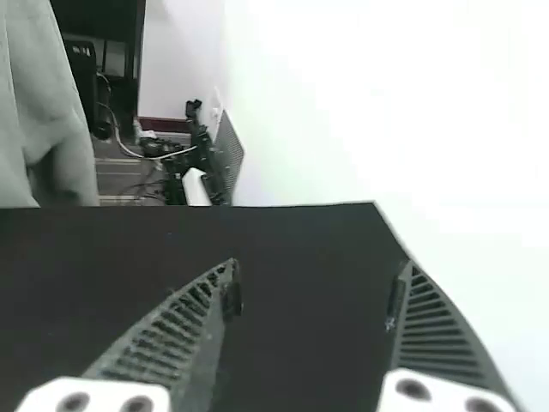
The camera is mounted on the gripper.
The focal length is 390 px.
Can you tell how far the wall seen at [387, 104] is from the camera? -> 0.608 m
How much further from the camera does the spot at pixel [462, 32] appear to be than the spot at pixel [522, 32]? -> 0.071 m
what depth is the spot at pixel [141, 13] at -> 1.522 m
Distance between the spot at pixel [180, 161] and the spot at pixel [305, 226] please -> 1.105 m
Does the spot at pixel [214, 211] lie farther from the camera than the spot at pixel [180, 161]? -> no
